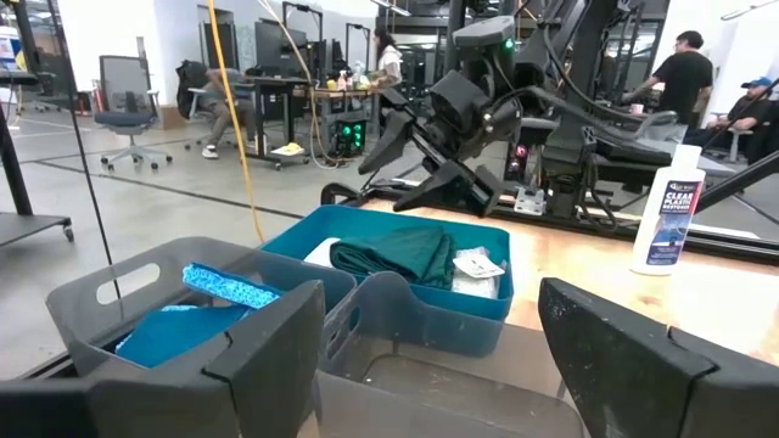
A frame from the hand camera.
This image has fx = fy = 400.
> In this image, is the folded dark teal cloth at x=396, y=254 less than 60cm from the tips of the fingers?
yes
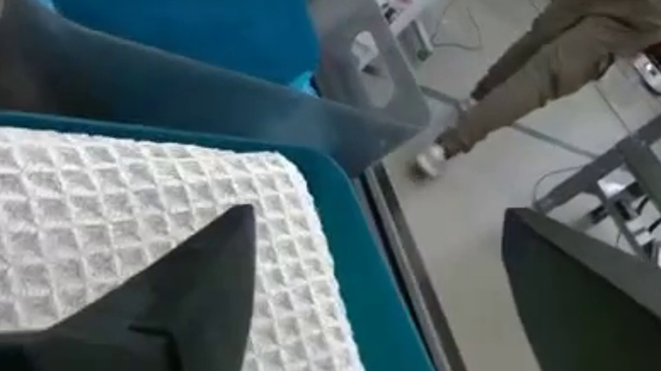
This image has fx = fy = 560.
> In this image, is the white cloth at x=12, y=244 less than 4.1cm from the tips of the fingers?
no
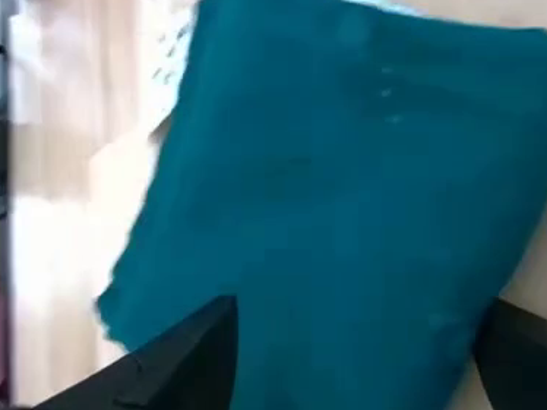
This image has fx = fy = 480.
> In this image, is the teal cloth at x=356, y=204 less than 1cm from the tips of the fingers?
no
